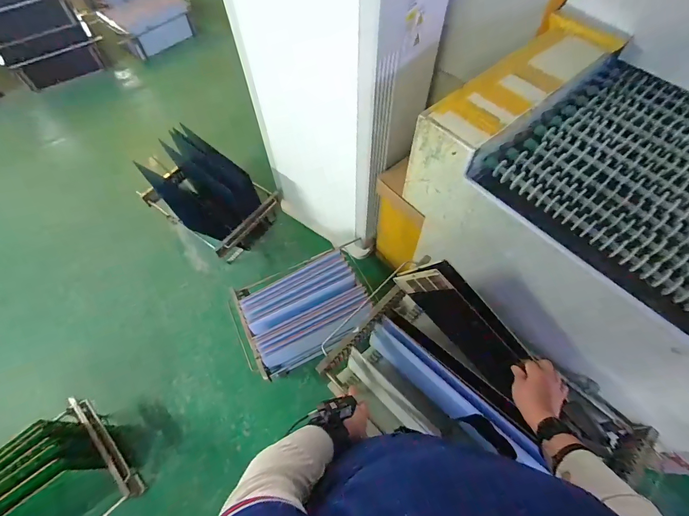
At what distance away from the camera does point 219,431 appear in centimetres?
138.8

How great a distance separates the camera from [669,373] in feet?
1.977

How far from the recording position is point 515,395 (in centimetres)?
65.6

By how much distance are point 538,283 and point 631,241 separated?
0.177 meters

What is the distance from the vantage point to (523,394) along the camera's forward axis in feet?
2.136

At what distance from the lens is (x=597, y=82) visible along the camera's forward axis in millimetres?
878

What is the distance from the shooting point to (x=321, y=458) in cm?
48.4

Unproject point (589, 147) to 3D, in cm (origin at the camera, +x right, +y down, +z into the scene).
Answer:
(54.4, -24.5, 76.6)

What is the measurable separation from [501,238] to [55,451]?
1429 mm

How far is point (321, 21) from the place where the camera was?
2.946 ft

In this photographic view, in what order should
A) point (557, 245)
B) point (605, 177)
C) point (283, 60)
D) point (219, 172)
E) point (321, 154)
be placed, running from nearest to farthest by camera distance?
point (557, 245)
point (605, 177)
point (283, 60)
point (321, 154)
point (219, 172)

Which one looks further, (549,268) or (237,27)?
(237,27)

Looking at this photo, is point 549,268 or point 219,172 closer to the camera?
point 549,268

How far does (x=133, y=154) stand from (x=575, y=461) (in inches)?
105.06

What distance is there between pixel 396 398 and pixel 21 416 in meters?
1.834

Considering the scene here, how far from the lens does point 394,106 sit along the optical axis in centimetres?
108.3

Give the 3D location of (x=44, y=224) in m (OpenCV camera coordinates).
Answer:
(-1.679, -0.189, 1.932)

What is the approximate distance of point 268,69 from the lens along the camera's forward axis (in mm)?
1144

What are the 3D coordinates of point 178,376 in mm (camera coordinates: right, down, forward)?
(-751, 536, 1560)

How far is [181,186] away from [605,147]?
164.0 cm

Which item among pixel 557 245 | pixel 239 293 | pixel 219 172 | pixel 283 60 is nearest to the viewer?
pixel 557 245

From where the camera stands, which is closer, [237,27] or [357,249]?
[237,27]

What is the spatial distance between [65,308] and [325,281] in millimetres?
1385
